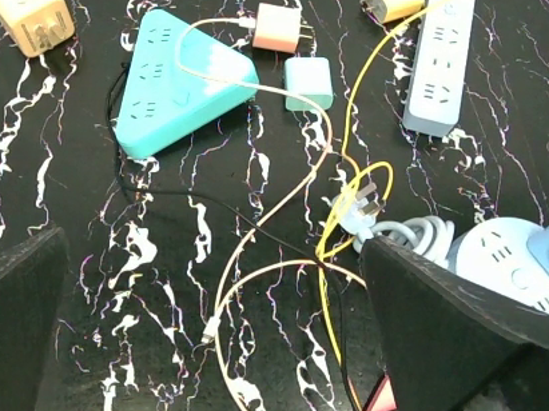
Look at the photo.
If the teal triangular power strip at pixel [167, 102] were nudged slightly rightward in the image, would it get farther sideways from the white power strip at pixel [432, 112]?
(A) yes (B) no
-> B
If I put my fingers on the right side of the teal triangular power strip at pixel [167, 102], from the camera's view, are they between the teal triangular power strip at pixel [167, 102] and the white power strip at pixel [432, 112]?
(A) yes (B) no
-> A
